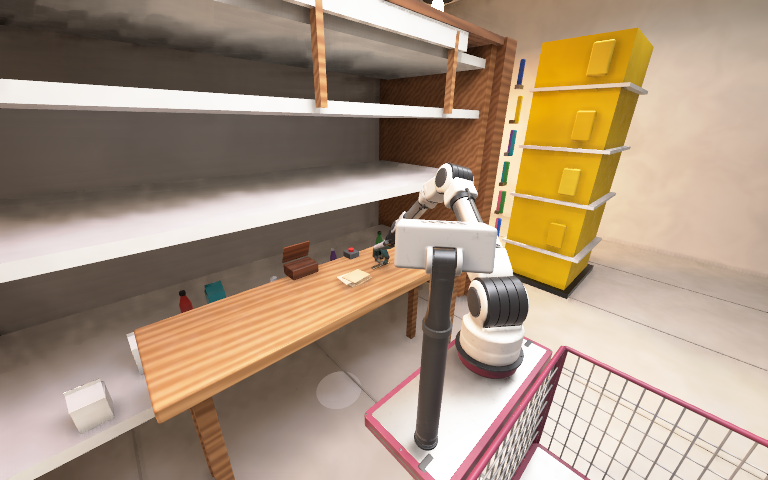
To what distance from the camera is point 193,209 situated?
1197mm

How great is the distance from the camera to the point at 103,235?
92.1 cm

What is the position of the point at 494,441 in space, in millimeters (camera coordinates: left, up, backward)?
(-208, -380, -556)

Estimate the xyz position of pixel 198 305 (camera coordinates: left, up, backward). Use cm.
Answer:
(105.0, -37.1, -167.0)

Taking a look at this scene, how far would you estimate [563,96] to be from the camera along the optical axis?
232.5 cm

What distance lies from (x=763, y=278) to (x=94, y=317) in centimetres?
566.8

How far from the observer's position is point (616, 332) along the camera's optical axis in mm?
2228

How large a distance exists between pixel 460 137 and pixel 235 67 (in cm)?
154.0

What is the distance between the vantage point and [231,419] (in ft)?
5.043

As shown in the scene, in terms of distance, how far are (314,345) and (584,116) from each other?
2.615m

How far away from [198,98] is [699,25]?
4.615 meters

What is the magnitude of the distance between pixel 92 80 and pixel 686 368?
375.8cm

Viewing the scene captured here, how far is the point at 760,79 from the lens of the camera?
279.0 centimetres

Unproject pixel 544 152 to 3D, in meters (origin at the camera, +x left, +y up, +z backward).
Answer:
(-1.373, 0.748, -2.522)

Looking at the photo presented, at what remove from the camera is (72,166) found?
1457 mm

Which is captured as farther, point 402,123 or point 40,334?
point 402,123

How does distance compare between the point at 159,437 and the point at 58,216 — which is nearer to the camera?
the point at 58,216

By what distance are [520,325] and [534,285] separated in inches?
93.96

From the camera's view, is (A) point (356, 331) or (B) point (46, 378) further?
(A) point (356, 331)

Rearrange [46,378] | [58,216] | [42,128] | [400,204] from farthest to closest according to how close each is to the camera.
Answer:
1. [400,204]
2. [42,128]
3. [46,378]
4. [58,216]

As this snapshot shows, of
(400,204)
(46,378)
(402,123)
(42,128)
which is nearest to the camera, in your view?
(46,378)

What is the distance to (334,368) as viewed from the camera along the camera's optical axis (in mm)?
1863

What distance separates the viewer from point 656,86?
3296 mm
